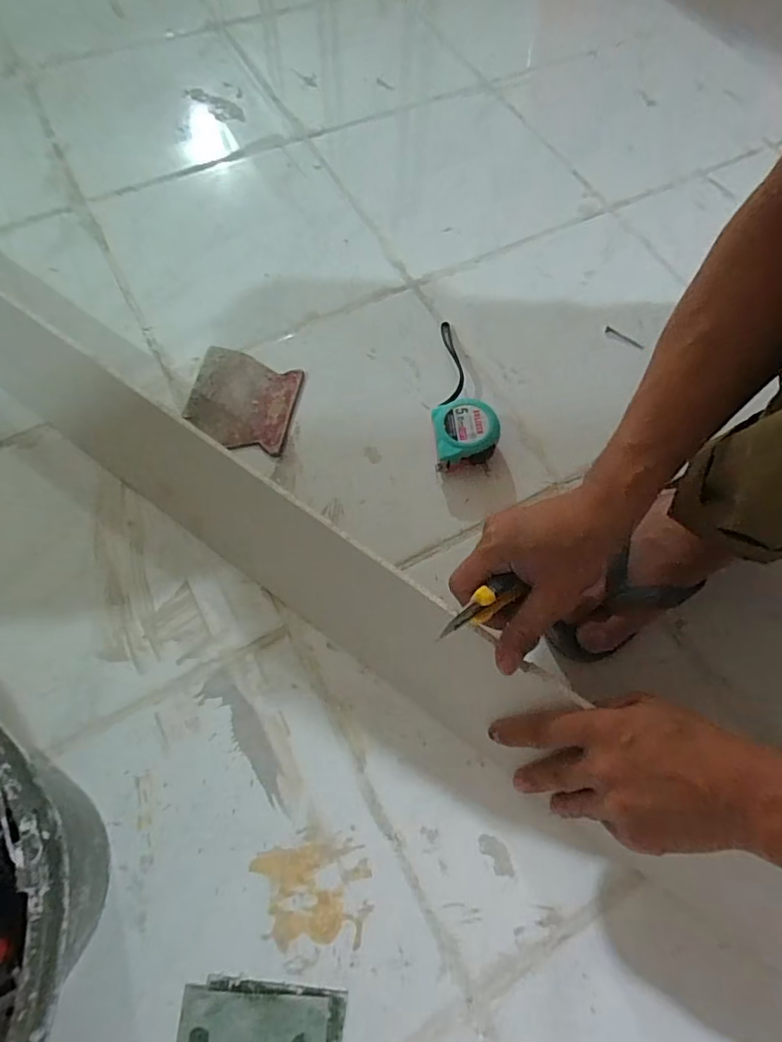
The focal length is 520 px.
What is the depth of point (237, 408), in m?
0.549
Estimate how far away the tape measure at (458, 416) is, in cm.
55.4
